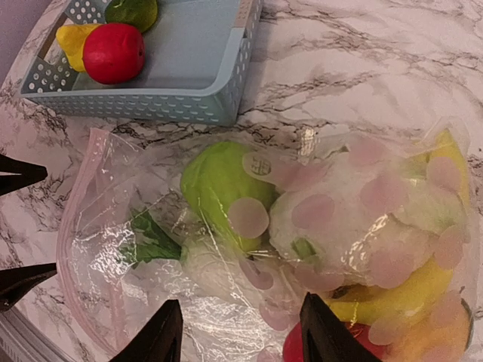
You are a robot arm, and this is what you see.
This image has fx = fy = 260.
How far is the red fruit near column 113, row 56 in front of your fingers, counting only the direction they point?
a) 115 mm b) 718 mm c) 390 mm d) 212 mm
d

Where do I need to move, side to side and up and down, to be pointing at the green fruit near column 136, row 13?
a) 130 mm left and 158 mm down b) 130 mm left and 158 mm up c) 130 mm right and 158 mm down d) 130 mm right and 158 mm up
b

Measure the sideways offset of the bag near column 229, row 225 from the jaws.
6 mm left

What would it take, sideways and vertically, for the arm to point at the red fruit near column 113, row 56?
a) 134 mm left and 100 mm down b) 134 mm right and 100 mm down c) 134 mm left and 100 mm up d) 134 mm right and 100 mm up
c

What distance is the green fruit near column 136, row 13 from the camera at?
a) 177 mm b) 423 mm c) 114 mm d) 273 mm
d

